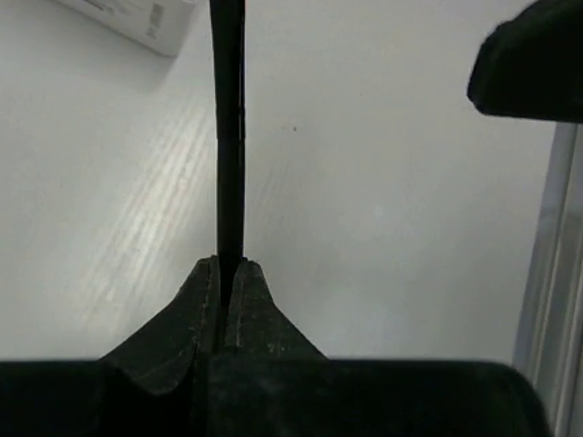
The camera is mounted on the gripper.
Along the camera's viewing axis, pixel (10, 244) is 12.5 inches out.
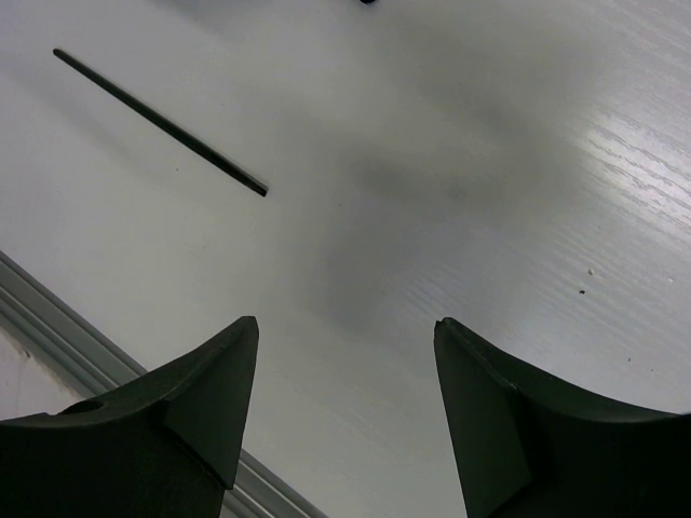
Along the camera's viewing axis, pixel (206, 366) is 3.8 inches out.
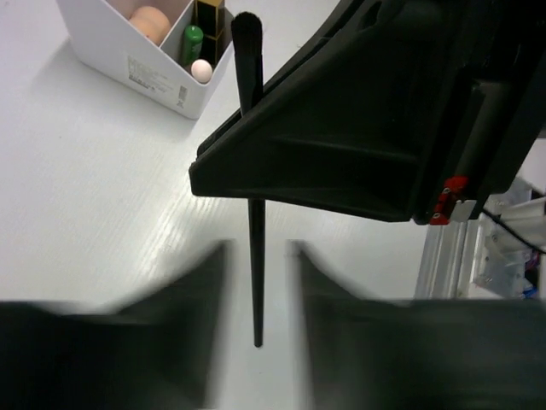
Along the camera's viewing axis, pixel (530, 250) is 18.2 inches out.
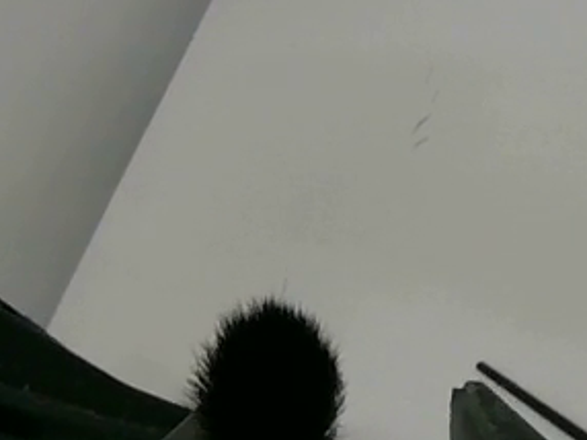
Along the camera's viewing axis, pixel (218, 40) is 31.9 inches out.
